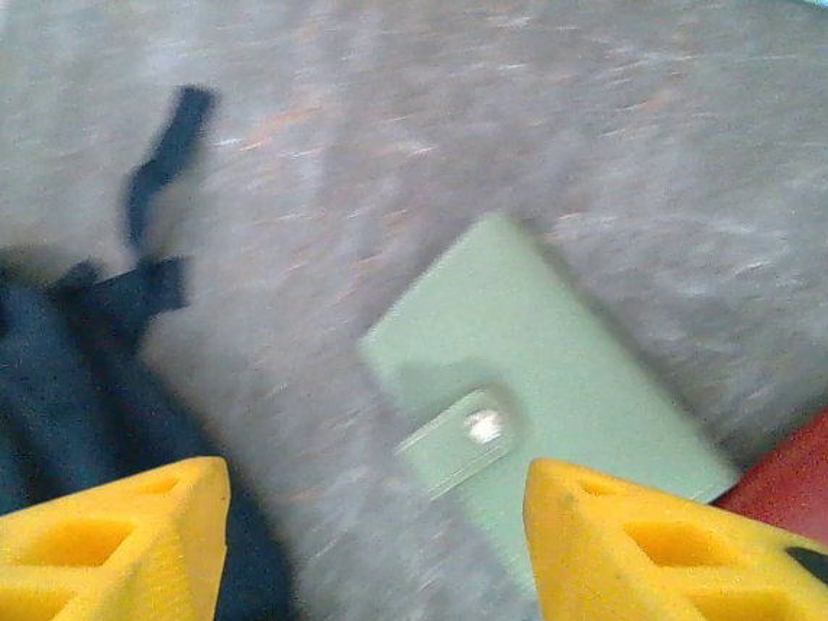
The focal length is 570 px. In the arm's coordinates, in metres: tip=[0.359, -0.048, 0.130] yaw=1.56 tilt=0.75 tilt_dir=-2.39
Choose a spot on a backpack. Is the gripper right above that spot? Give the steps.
Backpack: at (38, 404)
Spot straight below the gripper: (560, 397)
Offset right in the picture ≈ -0.199 m
Offset up in the picture ≈ -0.011 m
Picture right, in the arm's axes = (cos(yaw), sin(yaw)) = (cos(1.56), sin(1.56)) = (0.011, 1.000)
Picture up, in the arm's axes = (-sin(yaw), cos(yaw)) = (-1.000, 0.011)
Move = offset right × picture right + offset up × picture up = -0.199 × (0.011, 1.000) + (-0.011) × (-1.000, 0.011) = (0.009, -0.199) m
Target = tip + move = (0.359, -0.048) + (0.009, -0.199) = (0.368, -0.247) m
Length of the move = √(0.009² + (-0.199)²) = 0.199 m
Lined up (within 0.02 m)? 0.199 ≥ 0.02, so no
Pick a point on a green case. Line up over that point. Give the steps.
Green case: at (504, 371)
Spot straight below the gripper: (560, 397)
Offset right in the picture ≈ -0.019 m
Offset up in the picture ≈ 0.008 m
Picture right, in the arm's axes = (cos(yaw), sin(yaw)) = (cos(1.56), sin(1.56)) = (0.011, 1.000)
Picture up, in the arm's axes = (-sin(yaw), cos(yaw)) = (-1.000, 0.011)
Move = offset right × picture right + offset up × picture up = -0.019 × (0.011, 1.000) + 0.008 × (-1.000, 0.011) = (-0.008, -0.019) m
Target = tip + move = (0.359, -0.048) + (-0.008, -0.019) = (0.351, -0.067) m
Length of the move = √((-0.008)² + (-0.019)²) = 0.021 m
Lined up before the move (within 0.02 m)? 0.021 ≥ 0.02, so no
